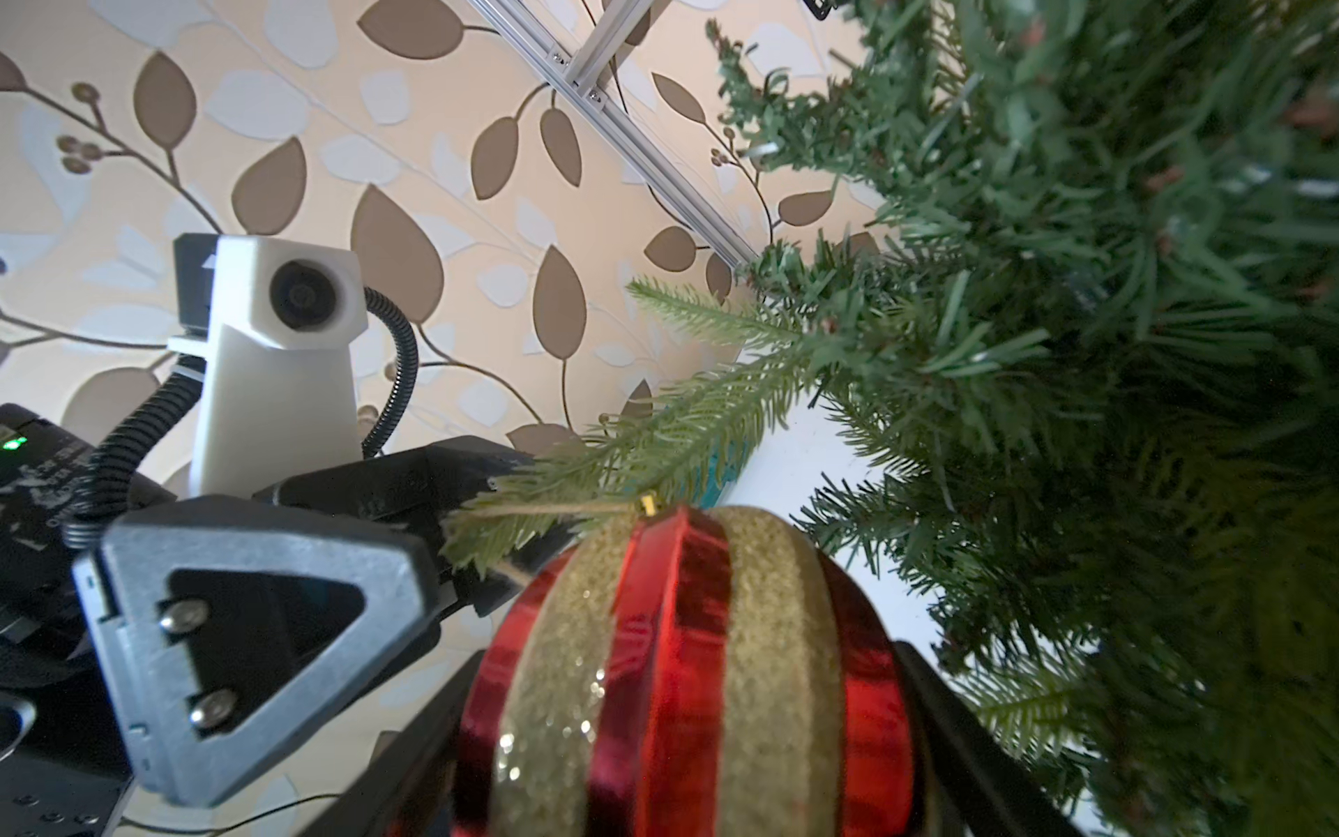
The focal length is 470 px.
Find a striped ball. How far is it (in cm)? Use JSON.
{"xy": [685, 699], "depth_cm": 6.2}
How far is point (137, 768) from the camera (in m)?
0.125
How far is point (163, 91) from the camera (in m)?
0.474
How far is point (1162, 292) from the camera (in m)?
0.093
